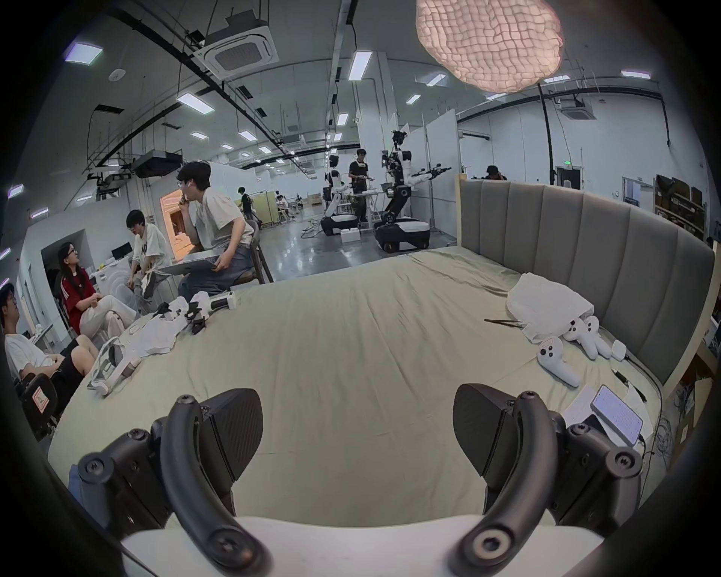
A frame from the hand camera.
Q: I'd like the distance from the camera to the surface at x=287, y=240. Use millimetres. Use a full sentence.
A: The distance from the camera to the surface at x=287, y=240 is 4353 mm.
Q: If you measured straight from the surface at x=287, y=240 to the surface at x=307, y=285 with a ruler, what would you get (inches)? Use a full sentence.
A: The direct distance between the surface at x=287, y=240 and the surface at x=307, y=285 works out to 152.6 in.
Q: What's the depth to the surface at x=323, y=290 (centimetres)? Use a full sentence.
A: Relative to the camera, the surface at x=323, y=290 sits at a depth of 80.6 cm.
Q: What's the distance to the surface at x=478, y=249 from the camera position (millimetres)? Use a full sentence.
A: The distance from the camera to the surface at x=478, y=249 is 913 mm.
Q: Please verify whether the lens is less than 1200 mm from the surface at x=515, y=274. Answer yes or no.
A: Yes.
